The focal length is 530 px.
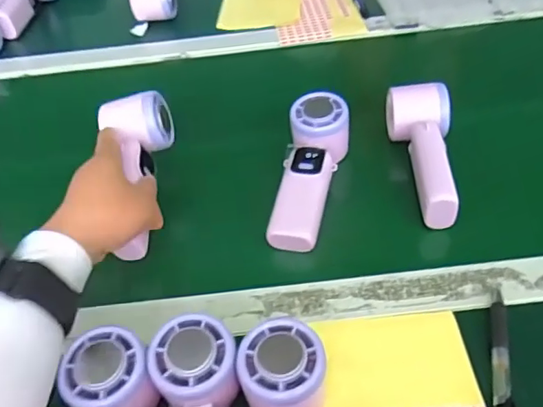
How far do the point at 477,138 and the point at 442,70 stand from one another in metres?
0.124

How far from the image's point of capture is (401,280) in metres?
0.431

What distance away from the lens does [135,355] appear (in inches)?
13.49

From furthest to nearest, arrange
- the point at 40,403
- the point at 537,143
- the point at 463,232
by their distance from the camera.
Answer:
1. the point at 463,232
2. the point at 537,143
3. the point at 40,403

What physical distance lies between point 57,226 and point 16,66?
480 millimetres

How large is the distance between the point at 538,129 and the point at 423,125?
0.309 metres

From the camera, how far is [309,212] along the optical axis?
18.40 inches

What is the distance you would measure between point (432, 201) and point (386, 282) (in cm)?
8.1

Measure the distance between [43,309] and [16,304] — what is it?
0.059 ft

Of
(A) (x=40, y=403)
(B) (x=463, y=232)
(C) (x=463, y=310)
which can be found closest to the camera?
(A) (x=40, y=403)

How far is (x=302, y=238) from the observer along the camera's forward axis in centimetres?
45.4

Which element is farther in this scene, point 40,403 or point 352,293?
point 352,293

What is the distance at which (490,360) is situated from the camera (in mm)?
370

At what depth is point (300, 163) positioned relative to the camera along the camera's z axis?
49.6cm

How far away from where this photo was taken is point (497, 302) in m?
0.404

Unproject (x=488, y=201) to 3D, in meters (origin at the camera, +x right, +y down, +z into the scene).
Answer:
(0.314, -0.004, 0.774)

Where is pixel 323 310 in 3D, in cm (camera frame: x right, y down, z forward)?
(4.1, 8.4, 41.9)

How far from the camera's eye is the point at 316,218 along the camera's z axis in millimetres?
465

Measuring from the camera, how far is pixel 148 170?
48.8 cm

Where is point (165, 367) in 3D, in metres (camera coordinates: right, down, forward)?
(-0.067, 0.103, 0.337)

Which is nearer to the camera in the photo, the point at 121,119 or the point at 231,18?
the point at 121,119

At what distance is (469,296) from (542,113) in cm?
41.4

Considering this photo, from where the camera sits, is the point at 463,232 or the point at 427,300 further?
the point at 463,232
